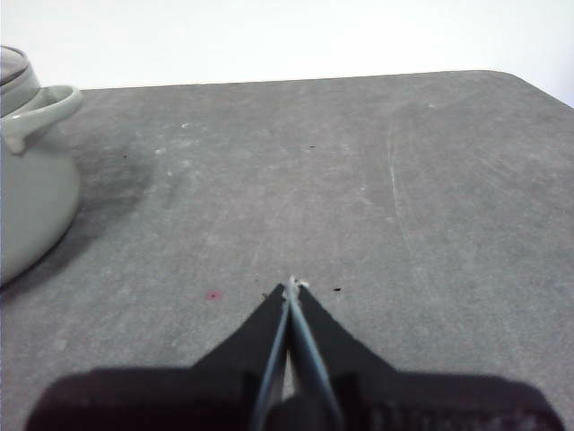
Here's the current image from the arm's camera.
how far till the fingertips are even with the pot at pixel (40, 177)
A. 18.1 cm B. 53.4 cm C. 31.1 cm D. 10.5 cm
A
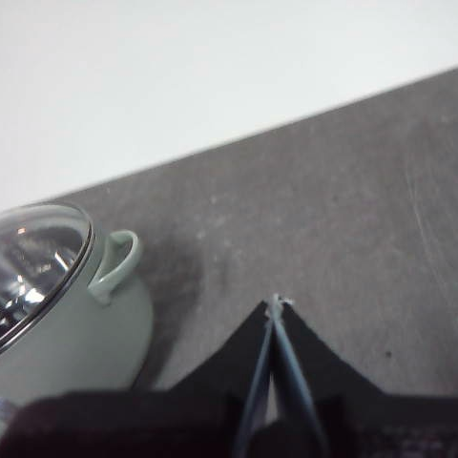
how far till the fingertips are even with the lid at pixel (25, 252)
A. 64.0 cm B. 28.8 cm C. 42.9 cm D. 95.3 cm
B
